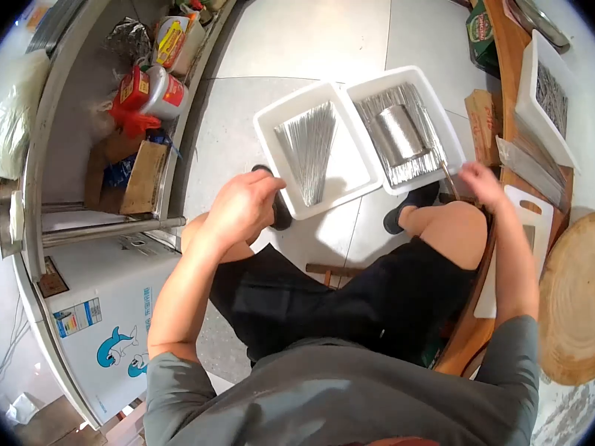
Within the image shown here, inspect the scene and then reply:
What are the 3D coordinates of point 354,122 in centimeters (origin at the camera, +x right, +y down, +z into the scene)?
(18.2, -32.6, 67.3)

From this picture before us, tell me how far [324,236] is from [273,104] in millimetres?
519

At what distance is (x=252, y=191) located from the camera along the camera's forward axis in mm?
295

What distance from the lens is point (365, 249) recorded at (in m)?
0.819

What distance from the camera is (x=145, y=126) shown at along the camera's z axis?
64.3cm

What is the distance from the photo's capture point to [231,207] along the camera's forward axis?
292mm

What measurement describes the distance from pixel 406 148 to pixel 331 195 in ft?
1.024

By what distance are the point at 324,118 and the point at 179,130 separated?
0.577 m

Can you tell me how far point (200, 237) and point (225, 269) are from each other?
0.469ft

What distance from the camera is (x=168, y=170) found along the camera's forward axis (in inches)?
31.50

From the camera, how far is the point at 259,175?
321 mm

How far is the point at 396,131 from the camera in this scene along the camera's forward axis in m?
0.616

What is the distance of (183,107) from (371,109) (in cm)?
73.1

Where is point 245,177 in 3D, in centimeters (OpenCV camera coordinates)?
(-7.5, -6.6, 32.4)

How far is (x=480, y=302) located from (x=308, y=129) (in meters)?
0.820

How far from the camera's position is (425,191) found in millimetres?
720

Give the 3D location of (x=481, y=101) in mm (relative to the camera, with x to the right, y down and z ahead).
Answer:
(669, -451, 542)

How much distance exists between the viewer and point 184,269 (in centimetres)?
28.7
